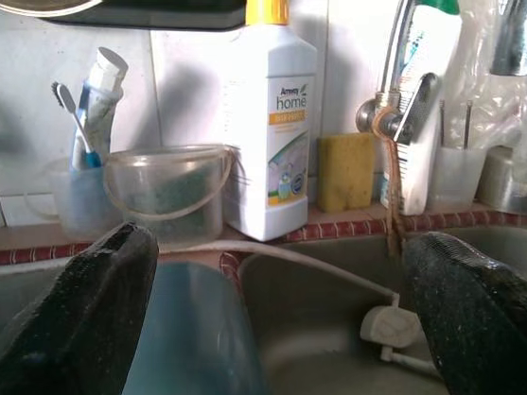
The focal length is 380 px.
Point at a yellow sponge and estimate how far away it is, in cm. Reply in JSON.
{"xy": [346, 156], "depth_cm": 45.0}
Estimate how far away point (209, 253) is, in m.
0.375
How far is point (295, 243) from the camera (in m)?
0.418
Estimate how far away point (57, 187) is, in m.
0.384
